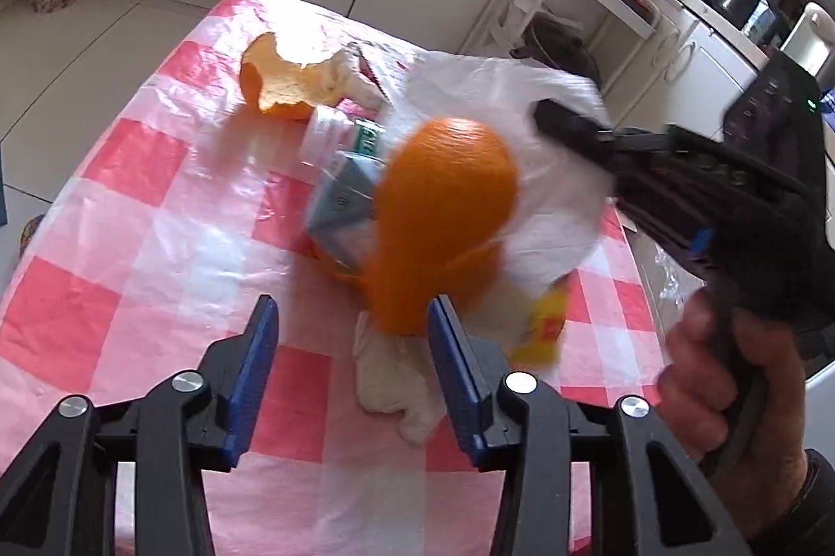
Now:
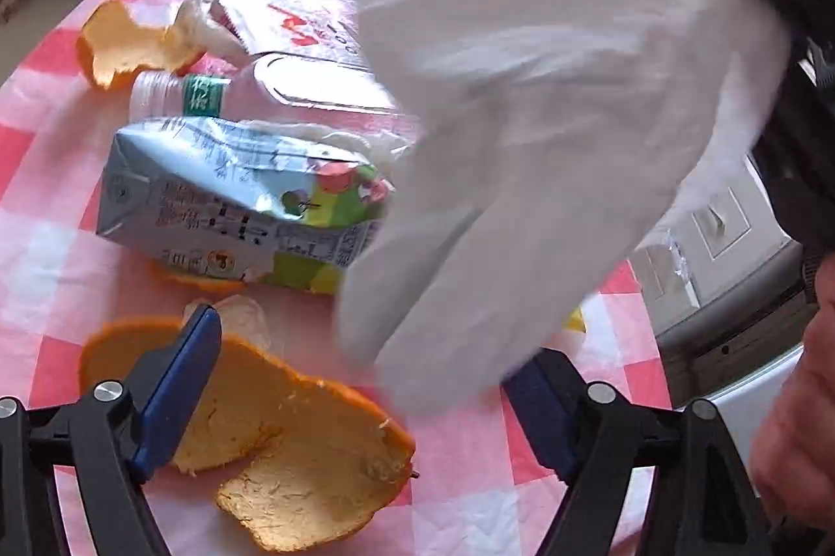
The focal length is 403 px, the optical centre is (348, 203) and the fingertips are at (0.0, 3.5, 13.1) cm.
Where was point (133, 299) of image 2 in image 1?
[308, 305]
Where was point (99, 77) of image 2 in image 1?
[262, 104]
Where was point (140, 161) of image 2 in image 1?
[360, 181]
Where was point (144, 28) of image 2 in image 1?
[286, 62]
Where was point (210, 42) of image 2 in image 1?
[357, 92]
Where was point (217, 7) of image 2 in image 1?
[363, 61]
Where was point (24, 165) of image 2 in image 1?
[182, 171]
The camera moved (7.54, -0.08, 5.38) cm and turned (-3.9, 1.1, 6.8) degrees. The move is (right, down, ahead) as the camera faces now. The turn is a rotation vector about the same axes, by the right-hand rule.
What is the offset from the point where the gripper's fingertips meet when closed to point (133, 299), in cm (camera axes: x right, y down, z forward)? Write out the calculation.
In image 1: (308, 305)
Lens distortion: too large to triangulate
Estimated depth ≈ 15.5 cm
Right of the camera ≈ -9.4 cm
Down from the camera ≈ 4.2 cm
Offset = (right, down, depth) - fingertips = (-9.4, 4.2, 15.5) - (0.0, 3.5, 13.1) = (-9.4, 0.7, 2.4) cm
Between the fingers? no
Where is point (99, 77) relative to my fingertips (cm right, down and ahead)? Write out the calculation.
In image 1: (262, 104)
Lens distortion: too large to triangulate
Estimated depth ≈ 19.4 cm
Right of the camera ≈ -14.5 cm
Down from the camera ≈ -7.3 cm
Offset = (right, down, depth) - fingertips = (-14.5, -7.3, 19.4) - (0.0, 3.5, 13.1) = (-14.5, -10.8, 6.3) cm
Between the fingers? no
